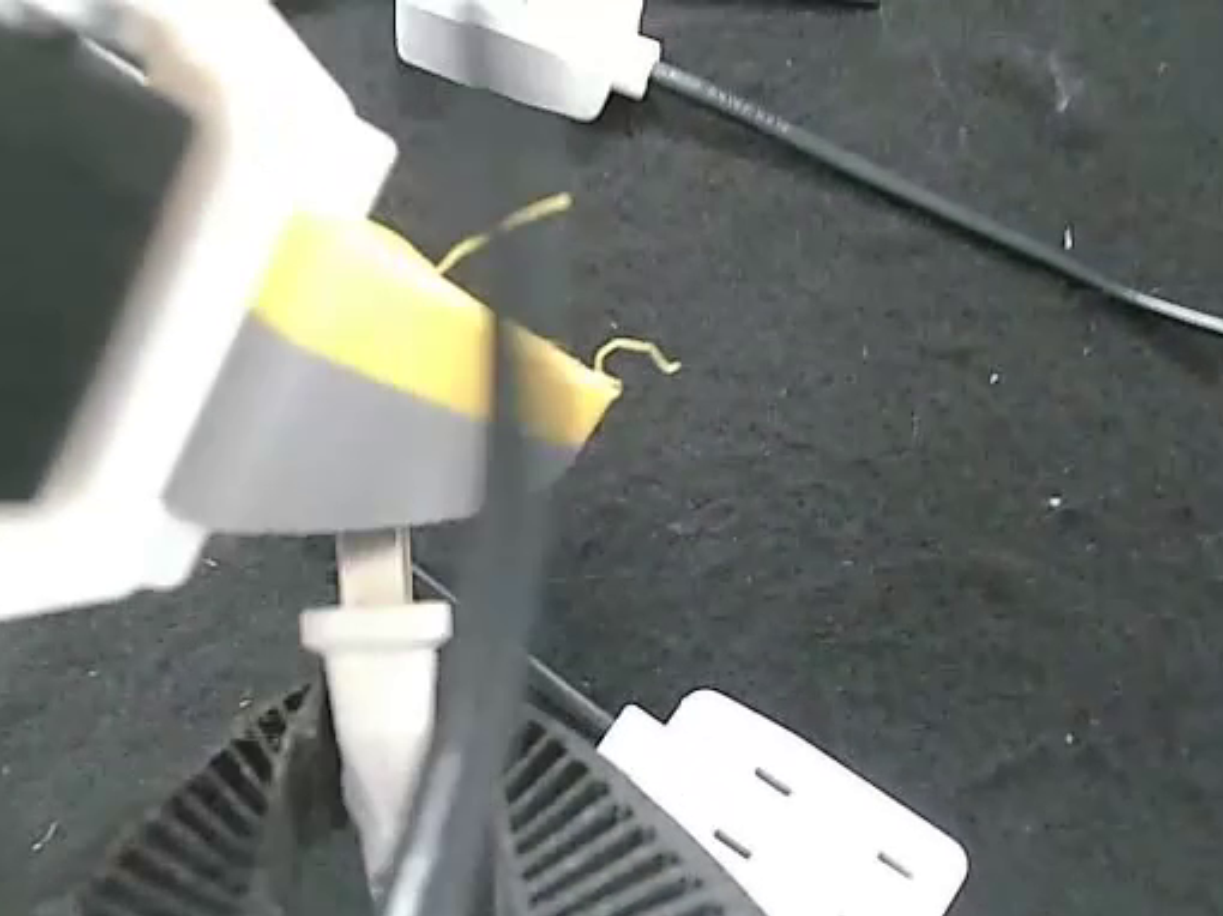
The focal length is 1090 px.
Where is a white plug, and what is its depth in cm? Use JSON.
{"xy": [550, 53], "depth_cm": 23.8}
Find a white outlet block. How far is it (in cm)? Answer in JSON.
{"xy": [859, 881], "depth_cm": 16.5}
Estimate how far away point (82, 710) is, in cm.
19.5
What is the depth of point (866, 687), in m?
0.20
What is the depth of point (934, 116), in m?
0.25
